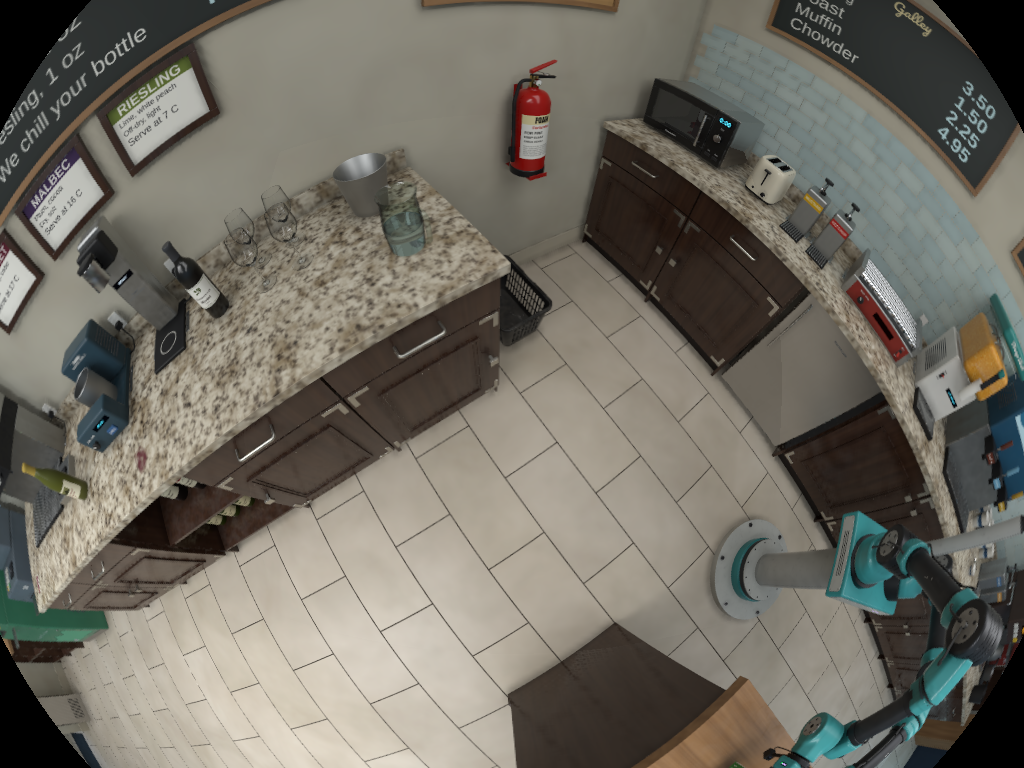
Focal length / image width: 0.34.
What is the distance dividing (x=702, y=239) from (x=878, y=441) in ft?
4.138

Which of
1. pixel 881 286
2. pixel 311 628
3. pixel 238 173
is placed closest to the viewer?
pixel 238 173

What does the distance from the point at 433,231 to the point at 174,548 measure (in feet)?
5.345

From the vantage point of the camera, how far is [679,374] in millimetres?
1757

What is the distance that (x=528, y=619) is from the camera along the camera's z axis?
1235mm

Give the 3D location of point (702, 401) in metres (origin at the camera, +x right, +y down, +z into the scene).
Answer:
(1.050, 0.096, 1.694)

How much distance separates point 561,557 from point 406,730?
1.166 m

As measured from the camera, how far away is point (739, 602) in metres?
1.196

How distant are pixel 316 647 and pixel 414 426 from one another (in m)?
1.213

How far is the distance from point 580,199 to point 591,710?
2.389 meters

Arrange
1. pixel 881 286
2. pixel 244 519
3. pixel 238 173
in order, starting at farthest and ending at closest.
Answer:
1. pixel 244 519
2. pixel 881 286
3. pixel 238 173

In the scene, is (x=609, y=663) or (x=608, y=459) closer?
(x=609, y=663)

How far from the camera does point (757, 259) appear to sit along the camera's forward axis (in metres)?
1.131

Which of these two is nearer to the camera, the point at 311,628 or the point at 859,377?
the point at 859,377

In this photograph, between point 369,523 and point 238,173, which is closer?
point 238,173

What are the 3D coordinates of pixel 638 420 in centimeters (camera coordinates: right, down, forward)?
(63.4, 18.3, 163.7)

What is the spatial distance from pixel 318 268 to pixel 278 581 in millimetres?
1466

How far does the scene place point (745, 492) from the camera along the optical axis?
148.1cm

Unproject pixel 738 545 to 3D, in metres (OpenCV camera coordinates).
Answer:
(1.131, 0.806, 1.323)

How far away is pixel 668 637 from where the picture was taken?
3.879 feet

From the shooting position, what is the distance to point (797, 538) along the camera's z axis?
4.446 ft

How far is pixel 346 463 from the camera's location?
122.8 cm

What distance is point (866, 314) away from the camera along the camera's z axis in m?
0.876
